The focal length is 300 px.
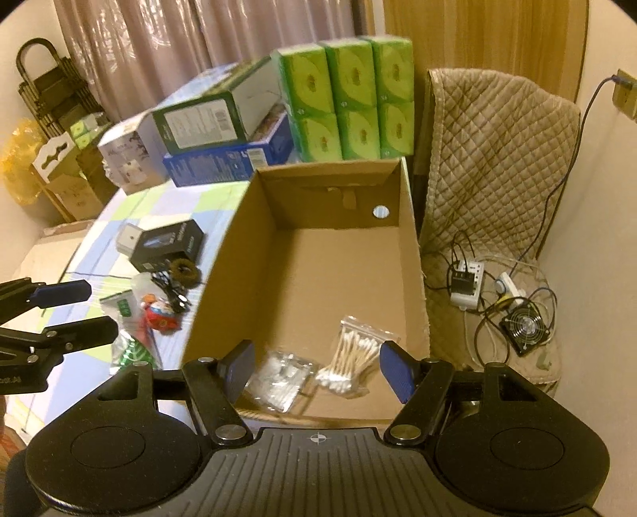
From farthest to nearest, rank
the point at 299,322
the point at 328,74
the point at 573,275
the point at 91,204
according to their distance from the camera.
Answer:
the point at 91,204
the point at 573,275
the point at 328,74
the point at 299,322

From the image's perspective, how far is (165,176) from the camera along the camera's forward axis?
69.0 cm

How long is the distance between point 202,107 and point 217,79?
0.115 metres

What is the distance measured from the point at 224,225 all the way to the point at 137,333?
10.20 inches

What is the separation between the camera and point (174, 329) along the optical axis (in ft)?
1.379

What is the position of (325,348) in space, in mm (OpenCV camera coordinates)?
(8, 91, 368)

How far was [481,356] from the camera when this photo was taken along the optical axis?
2.041 feet

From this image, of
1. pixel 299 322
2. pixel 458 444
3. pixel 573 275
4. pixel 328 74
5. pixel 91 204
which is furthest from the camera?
pixel 91 204

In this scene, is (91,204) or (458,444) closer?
(458,444)

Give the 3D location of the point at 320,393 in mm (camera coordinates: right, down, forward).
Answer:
(3, 139, 333)

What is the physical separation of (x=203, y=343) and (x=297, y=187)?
0.263m

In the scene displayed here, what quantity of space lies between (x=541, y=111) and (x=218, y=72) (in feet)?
2.525

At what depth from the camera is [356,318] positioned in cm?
38.7

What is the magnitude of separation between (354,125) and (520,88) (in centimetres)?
40.5

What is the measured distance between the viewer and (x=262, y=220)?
1.451 ft

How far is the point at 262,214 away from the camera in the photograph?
0.438 m

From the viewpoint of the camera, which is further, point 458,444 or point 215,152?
point 215,152

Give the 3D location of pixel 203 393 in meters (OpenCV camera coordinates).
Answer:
(-0.031, 0.032, 0.072)

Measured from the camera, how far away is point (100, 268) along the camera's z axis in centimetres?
53.8

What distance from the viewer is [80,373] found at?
38.3cm

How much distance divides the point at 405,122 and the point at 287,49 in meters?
0.274

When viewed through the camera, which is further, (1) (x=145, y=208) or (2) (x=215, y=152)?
(1) (x=145, y=208)

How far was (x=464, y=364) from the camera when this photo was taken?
0.620 metres
